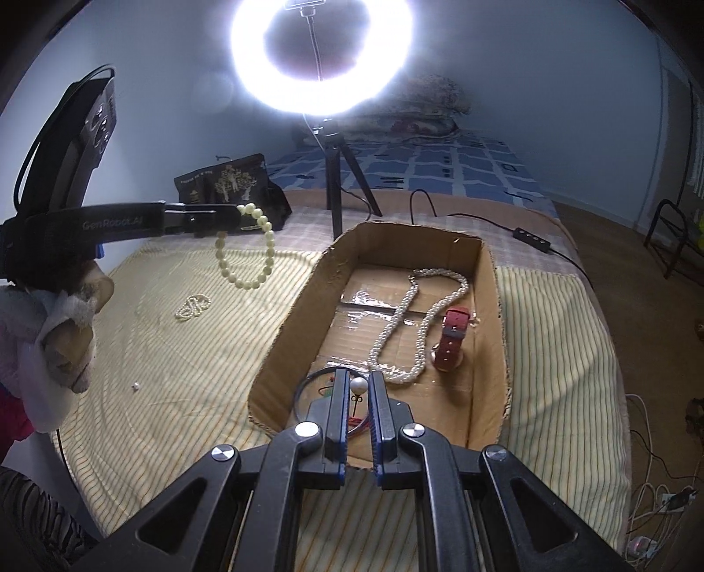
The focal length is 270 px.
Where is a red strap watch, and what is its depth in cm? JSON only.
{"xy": [453, 339], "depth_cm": 20.6}
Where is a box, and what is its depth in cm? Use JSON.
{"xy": [286, 334], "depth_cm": 22.6}
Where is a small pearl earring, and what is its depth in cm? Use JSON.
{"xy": [359, 386], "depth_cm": 15.3}
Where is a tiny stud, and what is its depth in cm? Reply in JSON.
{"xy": [135, 386], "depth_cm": 25.8}
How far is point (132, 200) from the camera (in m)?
0.495
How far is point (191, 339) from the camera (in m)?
0.308
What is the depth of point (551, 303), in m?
0.278
